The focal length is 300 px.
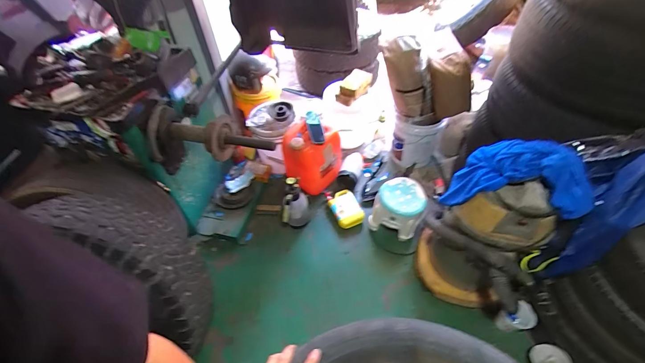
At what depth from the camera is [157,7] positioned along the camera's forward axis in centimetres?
123.6

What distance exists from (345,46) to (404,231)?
3.192 ft

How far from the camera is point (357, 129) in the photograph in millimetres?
1942

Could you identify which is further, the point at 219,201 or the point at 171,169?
the point at 219,201

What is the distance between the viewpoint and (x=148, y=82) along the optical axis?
1.10 metres

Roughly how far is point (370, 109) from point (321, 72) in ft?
2.94

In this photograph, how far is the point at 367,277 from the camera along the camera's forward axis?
1.51 metres

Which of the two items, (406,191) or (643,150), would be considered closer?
(643,150)

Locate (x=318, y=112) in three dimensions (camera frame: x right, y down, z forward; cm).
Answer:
(-2.5, -46.0, 202.0)

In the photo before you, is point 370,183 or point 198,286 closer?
point 198,286

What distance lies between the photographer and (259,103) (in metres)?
1.89

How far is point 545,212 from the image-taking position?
2.852 feet

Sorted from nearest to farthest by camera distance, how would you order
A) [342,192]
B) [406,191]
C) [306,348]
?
[306,348] < [406,191] < [342,192]

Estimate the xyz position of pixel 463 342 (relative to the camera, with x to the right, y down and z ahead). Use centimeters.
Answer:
(25.2, 28.7, 54.3)

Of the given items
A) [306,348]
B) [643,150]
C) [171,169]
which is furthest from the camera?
[171,169]

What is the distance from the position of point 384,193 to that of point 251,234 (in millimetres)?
738

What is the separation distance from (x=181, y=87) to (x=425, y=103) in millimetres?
1116

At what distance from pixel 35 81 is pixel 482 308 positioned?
190.7cm

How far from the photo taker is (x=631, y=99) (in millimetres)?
994

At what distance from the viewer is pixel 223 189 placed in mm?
1661

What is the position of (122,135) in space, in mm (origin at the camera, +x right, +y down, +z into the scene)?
(-705, -161, 1074)

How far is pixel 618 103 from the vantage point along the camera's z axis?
1.02 meters

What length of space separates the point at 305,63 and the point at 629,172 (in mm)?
2179
